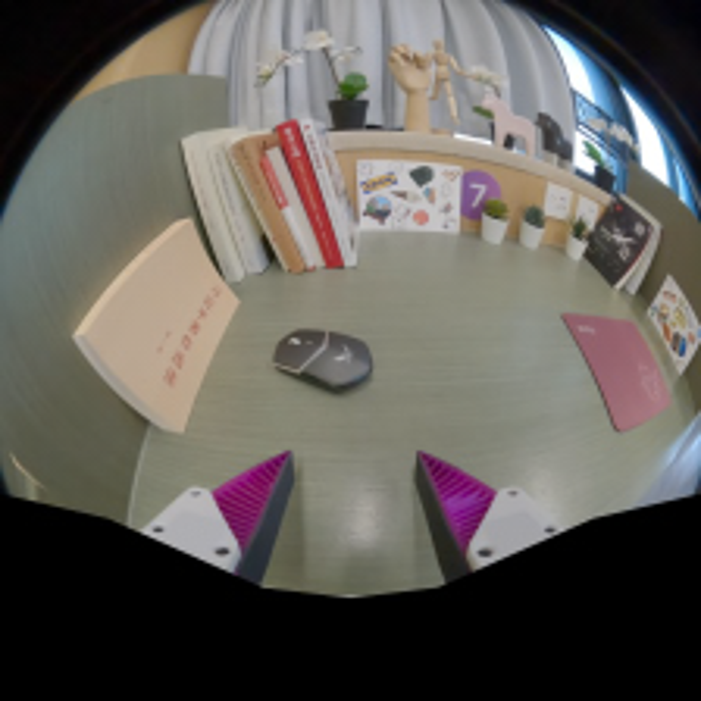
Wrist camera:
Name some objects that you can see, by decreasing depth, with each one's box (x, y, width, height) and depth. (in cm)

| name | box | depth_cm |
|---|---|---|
| sticker sheet | [357, 160, 106, 75] | 47.4 |
| small potted plant | [482, 200, 28, 44] | 44.6 |
| small potted plant | [519, 203, 26, 47] | 44.5 |
| white book | [182, 131, 62, 151] | 39.0 |
| white book | [266, 147, 59, 119] | 38.8 |
| white book | [207, 128, 62, 144] | 36.8 |
| white book | [297, 119, 60, 147] | 32.2 |
| brown book | [228, 131, 79, 141] | 27.1 |
| red book | [275, 119, 69, 150] | 26.1 |
| black computer mouse | [272, 329, 100, 62] | 25.8 |
| beige book | [72, 219, 166, 213] | 22.9 |

